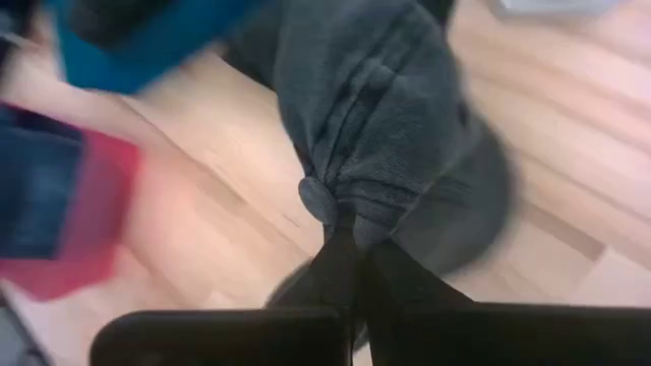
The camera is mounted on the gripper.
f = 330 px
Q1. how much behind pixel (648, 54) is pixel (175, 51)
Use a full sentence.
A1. Along the optical axis, pixel (175, 51) lies beyond pixel (648, 54) by 4.7 in.

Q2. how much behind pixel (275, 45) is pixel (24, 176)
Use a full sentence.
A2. Along the optical axis, pixel (24, 176) lies beyond pixel (275, 45) by 2.9 in.

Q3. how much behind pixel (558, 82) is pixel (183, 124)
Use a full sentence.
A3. Along the optical axis, pixel (183, 124) lies beyond pixel (558, 82) by 4.9 in.

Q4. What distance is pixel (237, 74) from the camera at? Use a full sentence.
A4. Seen from the camera, pixel (237, 74) lies at a depth of 13.5 in.

